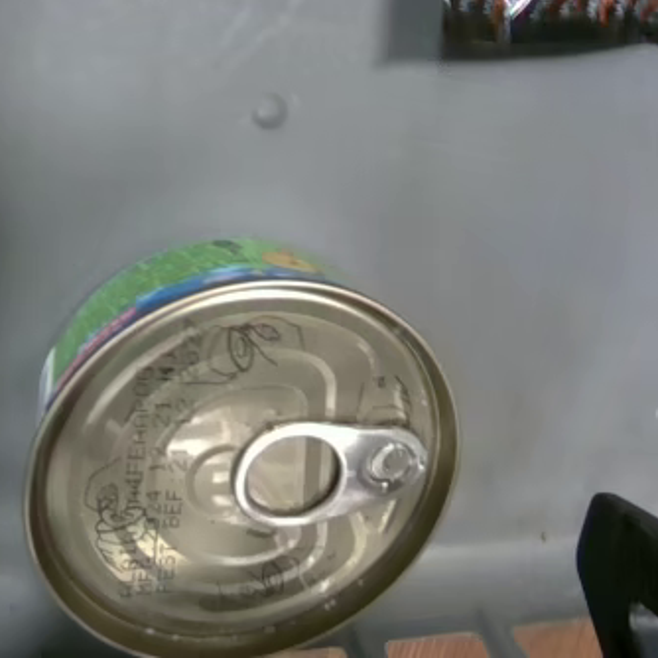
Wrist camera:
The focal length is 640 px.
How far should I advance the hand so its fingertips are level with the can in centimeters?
1.4 cm.
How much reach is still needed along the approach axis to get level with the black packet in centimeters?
5.8 cm.
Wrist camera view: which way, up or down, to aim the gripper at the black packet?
Up.
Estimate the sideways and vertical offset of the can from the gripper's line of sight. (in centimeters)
Left by 0.2 cm / up by 0.4 cm.
